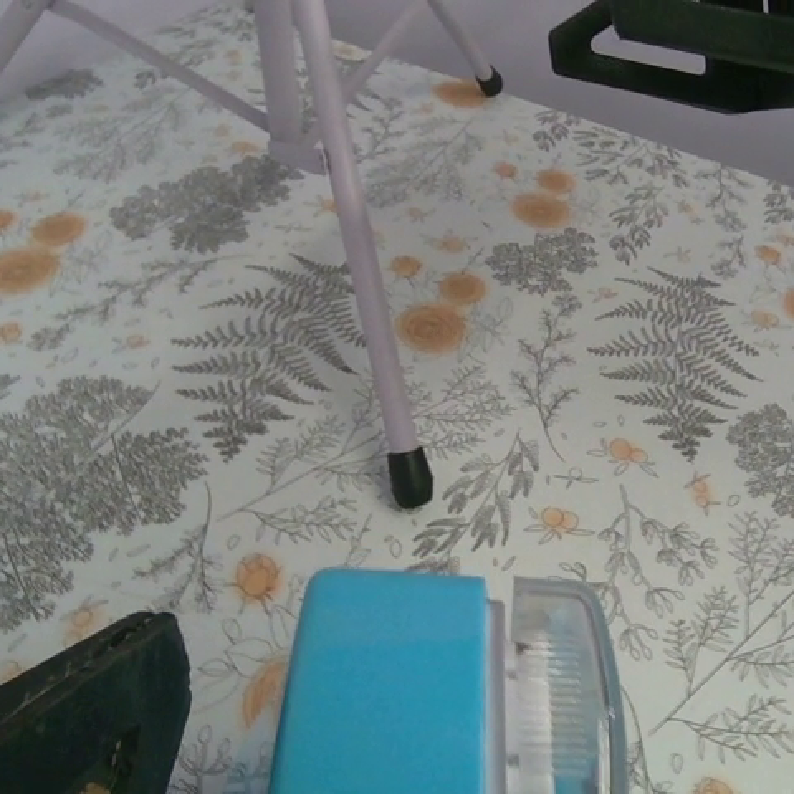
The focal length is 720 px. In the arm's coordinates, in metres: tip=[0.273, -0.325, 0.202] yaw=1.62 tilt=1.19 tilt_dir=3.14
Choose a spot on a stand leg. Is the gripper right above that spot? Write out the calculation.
Stand leg: at (411, 478)
Spot straight below the gripper: (512, 654)
Error right in the image ≈ -0.026 m
Error up in the image ≈ 0.152 m
Image right, in the arm's axes = (cos(yaw), sin(yaw)) = (cos(1.62), sin(1.62)) = (-0.049, 0.999)
Image up, in the arm's axes = (-sin(yaw), cos(yaw)) = (-0.999, -0.049)
Move = error right · image right + error up · image up = -0.026 · (-0.049, 0.999) + 0.152 · (-0.999, -0.049) = (-0.151, -0.033) m
Target = tip + move = (0.273, -0.325) + (-0.151, -0.033) = (0.122, -0.358) m
Distance to move = √((-0.151)² + (-0.033)²) = 0.155 m
Lined up (within 0.02 m)? 0.155 ≥ 0.02, so no
